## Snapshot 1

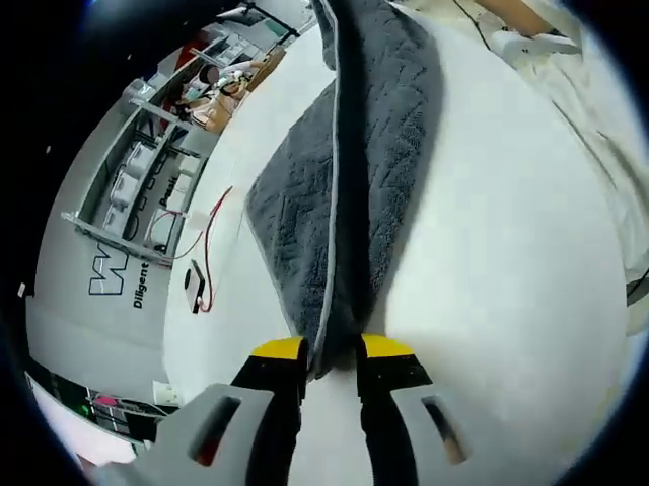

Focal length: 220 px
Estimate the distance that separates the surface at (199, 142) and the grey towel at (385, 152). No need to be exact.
Roughly 1811 mm
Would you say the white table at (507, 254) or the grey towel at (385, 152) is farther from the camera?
The grey towel
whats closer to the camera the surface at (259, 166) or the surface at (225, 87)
The surface at (259, 166)
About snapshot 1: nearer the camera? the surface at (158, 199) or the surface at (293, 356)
The surface at (293, 356)
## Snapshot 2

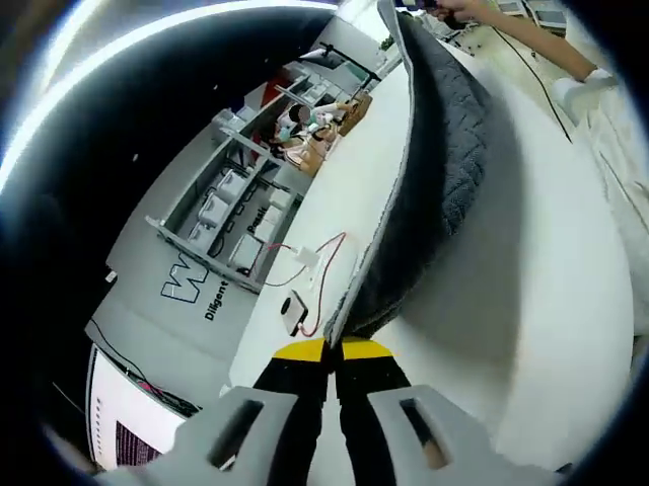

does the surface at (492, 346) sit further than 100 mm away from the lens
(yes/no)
Yes
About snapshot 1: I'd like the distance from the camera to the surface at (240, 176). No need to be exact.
Roughly 411 mm
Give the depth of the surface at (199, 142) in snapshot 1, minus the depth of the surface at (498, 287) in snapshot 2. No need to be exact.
1222 mm
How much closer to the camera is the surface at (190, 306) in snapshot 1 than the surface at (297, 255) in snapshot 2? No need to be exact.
174 mm
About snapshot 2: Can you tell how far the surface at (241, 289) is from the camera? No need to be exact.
Roughly 2513 mm
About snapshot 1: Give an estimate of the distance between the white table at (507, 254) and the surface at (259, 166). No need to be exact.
Roughly 376 mm
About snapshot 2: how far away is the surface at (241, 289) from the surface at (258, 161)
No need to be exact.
Roughly 1919 mm
